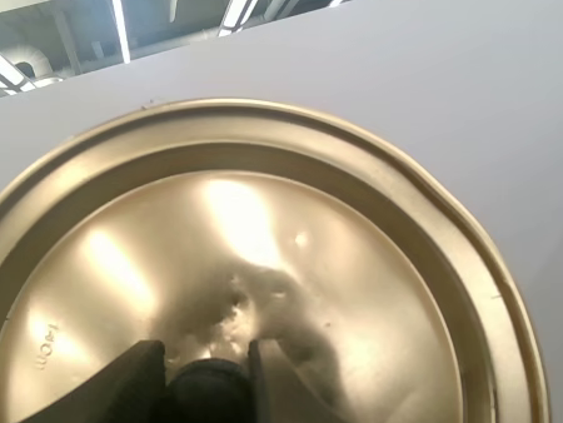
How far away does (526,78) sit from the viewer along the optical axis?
58.6 centimetres

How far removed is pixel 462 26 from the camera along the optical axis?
565 mm

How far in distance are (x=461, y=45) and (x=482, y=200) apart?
0.177 m

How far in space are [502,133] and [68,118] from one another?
47.6 cm

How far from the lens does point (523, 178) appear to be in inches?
23.21

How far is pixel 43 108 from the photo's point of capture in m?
0.459

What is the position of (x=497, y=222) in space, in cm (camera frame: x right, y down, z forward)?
(25.3, 1.3, 58.2)

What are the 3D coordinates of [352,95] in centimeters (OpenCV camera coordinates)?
(7.5, -12.3, 53.3)

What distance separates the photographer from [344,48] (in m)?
0.530

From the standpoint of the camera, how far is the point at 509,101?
0.582m

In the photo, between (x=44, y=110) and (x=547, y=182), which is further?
(x=547, y=182)

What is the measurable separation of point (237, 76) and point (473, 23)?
280 mm

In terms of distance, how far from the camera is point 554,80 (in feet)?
1.955

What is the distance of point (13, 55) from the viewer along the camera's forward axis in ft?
8.600

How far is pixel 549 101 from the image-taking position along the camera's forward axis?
0.595m

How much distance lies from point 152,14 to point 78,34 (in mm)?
427

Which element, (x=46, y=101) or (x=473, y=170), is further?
(x=473, y=170)

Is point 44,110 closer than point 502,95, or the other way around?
point 44,110

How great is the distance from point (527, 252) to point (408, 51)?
27.7 centimetres

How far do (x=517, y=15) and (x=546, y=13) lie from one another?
0.127ft

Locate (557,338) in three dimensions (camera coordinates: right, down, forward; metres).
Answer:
(0.344, 0.159, 0.611)
